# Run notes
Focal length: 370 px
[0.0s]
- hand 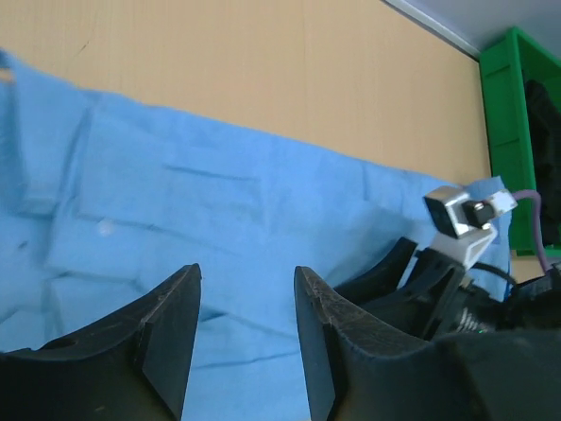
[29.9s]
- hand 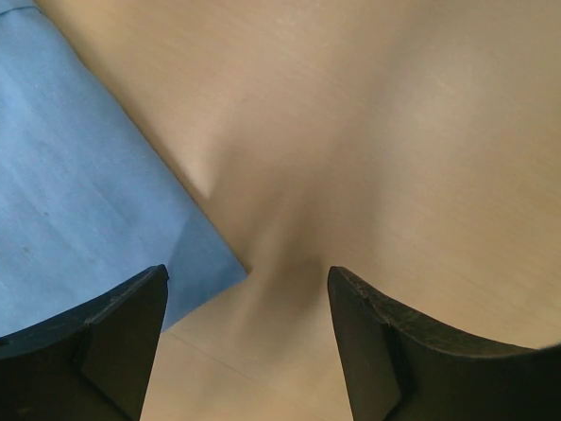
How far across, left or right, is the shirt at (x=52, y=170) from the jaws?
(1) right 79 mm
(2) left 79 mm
2
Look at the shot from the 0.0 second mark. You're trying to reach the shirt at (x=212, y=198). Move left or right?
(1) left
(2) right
1
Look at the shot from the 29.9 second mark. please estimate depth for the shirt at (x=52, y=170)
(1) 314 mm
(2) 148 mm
2
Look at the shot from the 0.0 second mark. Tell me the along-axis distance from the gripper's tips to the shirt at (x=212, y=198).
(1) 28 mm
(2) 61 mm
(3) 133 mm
3
